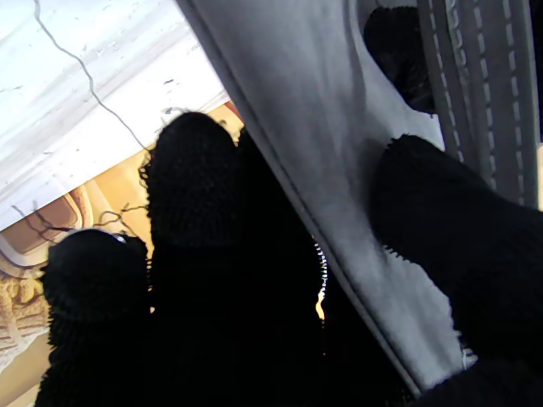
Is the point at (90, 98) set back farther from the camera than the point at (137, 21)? Yep
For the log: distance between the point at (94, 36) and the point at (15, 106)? 6.8 centimeters
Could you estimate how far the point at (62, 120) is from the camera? 28.7 centimeters
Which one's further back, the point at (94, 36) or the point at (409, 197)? The point at (94, 36)
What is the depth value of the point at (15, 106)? 22.9 centimeters
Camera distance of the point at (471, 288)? 6.2 centimeters
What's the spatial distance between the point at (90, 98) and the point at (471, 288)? 29.6 centimeters
